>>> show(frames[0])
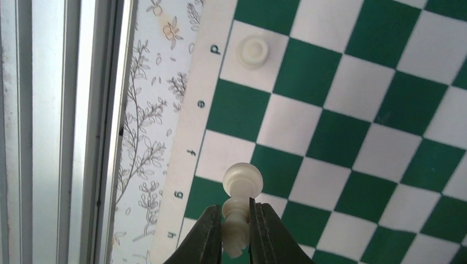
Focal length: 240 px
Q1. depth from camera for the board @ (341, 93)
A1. 15.9 centimetres.

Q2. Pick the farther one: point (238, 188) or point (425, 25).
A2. Point (425, 25).

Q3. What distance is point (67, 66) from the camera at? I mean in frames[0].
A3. 15.6 centimetres.

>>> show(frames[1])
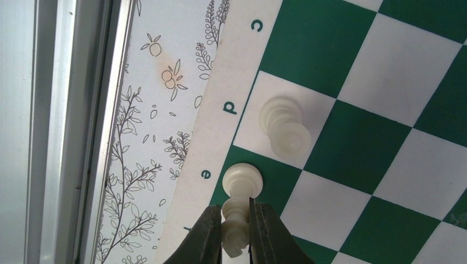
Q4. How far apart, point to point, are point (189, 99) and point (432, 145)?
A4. 11.4 centimetres.

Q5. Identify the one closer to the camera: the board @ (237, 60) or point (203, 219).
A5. Point (203, 219).

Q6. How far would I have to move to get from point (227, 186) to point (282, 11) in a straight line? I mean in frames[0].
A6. 11.1 centimetres.

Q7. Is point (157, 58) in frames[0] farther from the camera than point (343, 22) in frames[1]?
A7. Yes.

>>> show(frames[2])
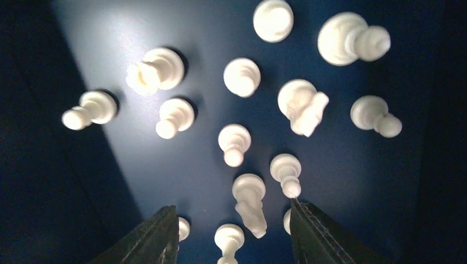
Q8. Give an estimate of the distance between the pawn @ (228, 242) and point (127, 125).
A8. 8.6 centimetres.

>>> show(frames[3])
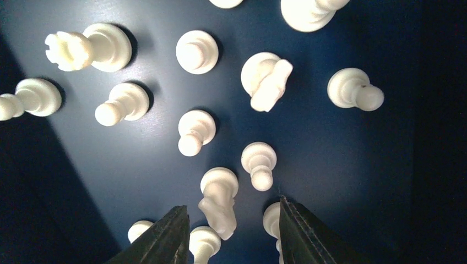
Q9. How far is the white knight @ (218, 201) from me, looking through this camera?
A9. 9.7 centimetres.

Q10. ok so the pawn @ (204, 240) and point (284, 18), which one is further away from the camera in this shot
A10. The pawn @ (204, 240).

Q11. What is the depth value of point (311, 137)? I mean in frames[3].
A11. 10.6 centimetres.

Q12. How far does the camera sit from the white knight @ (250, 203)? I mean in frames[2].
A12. 11.3 centimetres.

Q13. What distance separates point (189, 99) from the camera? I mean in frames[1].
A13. 11.3 centimetres.

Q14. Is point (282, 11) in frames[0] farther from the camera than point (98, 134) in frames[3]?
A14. Yes.

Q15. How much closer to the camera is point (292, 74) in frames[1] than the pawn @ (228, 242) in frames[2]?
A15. 3.2 centimetres.

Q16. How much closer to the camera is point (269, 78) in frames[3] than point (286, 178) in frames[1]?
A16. 4.8 centimetres.

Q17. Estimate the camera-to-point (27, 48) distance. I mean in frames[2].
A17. 10.4 centimetres.

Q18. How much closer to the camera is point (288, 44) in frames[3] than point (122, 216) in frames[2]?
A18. 5.1 centimetres.

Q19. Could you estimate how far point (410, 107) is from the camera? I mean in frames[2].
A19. 11.0 centimetres.

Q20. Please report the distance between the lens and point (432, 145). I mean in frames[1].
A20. 10.7 centimetres.

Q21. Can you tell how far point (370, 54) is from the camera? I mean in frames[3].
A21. 9.2 centimetres.

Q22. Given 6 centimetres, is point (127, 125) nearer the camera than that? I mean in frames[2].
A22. No.

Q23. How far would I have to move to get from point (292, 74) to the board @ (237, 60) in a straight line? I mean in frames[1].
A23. 2.5 centimetres.

